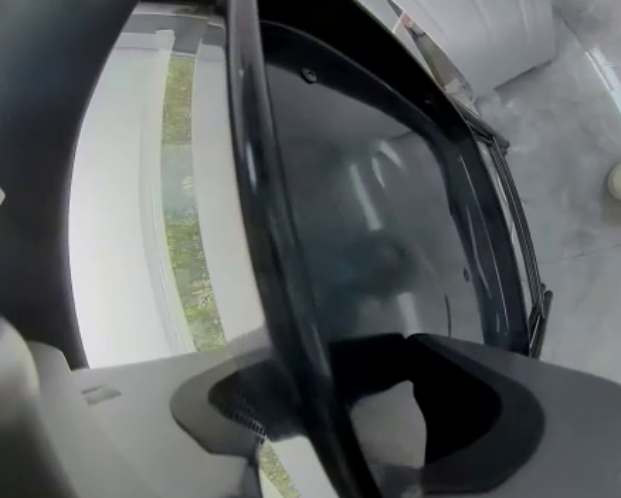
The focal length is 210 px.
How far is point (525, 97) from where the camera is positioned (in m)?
0.32

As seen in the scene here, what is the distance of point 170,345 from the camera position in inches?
14.83

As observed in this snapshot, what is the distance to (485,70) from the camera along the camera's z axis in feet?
1.04

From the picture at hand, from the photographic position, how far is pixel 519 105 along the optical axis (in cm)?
34.0

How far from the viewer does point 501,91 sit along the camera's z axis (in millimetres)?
357
